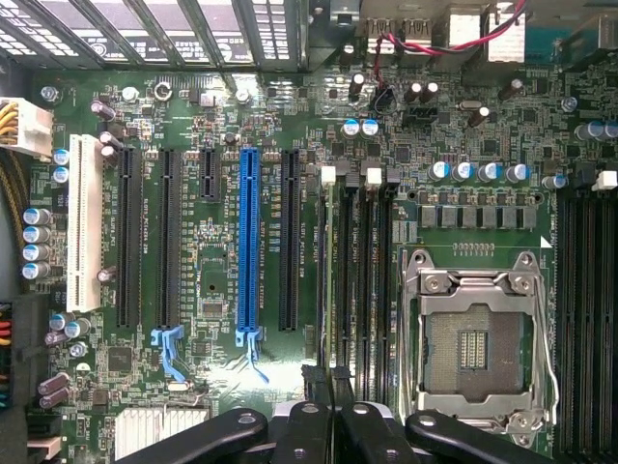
(1) What is the depth value of the spot at pixel x=477, y=246?
A) 81.4cm
B) 40.1cm
C) 19.7cm
D) 165.2cm
Solution: C
(2) How far away from the viewer does the spot at pixel x=274, y=196 sit?
A) 19.7cm
B) 12.3cm
Solution: A
(3) How far away does the spot at pixel x=54, y=370 sit from the point where this was shot?
A) 31.8cm
B) 19.5cm
Solution: B
(4) Give the depth of the spot at pixel x=594, y=397 relative to the camera.
A) 73.2cm
B) 10.1cm
C) 37.8cm
D) 19.6cm
Solution: D
(5) From this vantage point, how far off is the spot at pixel x=236, y=391?
A) 13.2cm
B) 8.8cm
C) 5.9cm
D) 19.6cm
Solution: D
(6) Compute the norm of the vector from the spot at pixel x=54, y=370 to the spot at pixel x=594, y=397.
A) 262.8cm
B) 124.7cm
C) 59.2cm
D) 28.1cm
Solution: D
(7) What is the distance between the camera and the spot at pixel x=575, y=61?
A) 30.3cm
B) 47.4cm
C) 19.4cm
Solution: C
